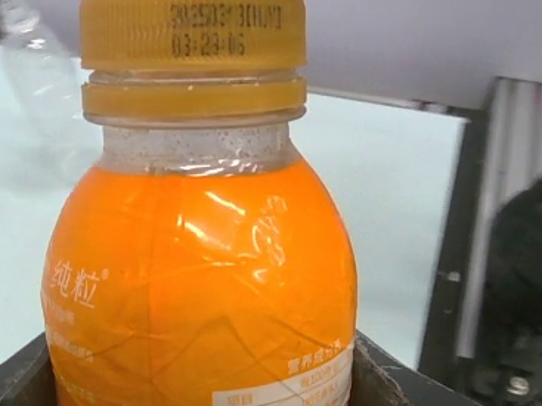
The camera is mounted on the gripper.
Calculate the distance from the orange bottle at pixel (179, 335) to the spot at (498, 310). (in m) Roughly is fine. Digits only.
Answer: 0.47
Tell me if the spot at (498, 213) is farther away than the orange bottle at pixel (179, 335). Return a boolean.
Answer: true
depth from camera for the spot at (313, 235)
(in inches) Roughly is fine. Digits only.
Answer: 4
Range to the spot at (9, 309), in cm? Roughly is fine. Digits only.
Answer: 54
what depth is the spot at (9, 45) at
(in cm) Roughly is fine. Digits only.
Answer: 53
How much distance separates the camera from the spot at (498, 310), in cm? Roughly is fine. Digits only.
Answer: 50
